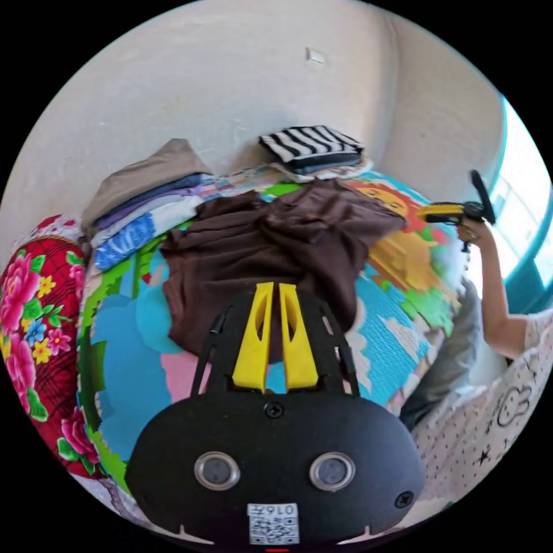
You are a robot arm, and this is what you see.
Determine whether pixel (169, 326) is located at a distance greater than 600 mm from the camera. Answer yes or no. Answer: no
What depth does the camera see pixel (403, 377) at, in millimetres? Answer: ~195 mm
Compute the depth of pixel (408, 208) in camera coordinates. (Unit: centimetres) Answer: ~48.8 cm
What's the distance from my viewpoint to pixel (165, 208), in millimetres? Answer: ~397 mm
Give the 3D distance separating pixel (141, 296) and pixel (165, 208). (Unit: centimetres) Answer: ~27.8 cm
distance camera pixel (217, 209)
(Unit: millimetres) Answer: ~442 mm
